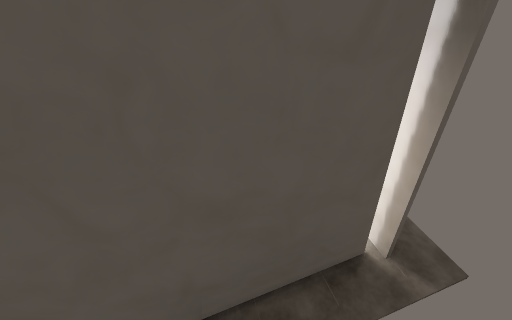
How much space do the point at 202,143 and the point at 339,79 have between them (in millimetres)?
729

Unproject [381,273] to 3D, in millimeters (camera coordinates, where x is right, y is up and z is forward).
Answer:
(1200, -1085, 2314)

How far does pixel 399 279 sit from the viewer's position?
2253mm

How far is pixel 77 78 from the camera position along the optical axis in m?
0.841

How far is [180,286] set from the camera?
5.899 ft

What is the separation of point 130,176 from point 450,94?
66.82 inches

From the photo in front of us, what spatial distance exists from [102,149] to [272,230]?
1.191 m

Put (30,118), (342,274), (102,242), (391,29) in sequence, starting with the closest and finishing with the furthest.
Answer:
(30,118), (391,29), (102,242), (342,274)

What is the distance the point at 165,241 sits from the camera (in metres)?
1.463

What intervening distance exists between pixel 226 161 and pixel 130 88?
1.783 ft

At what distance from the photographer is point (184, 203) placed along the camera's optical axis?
4.369 ft

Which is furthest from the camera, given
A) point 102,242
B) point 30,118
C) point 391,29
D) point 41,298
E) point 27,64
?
point 41,298

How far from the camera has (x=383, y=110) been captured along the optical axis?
1.388m

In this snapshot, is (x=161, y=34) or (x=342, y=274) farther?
(x=342, y=274)

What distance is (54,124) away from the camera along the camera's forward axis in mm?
903

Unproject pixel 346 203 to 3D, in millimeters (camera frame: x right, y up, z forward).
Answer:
(687, -330, 1839)

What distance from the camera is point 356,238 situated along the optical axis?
2.238m

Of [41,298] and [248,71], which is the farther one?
[41,298]

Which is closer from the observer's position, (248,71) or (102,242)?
(248,71)

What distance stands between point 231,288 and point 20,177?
1.661 metres

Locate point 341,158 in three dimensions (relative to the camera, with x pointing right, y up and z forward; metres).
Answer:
(0.536, 0.009, 1.518)

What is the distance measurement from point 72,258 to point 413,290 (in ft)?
8.633

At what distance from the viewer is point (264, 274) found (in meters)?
2.093
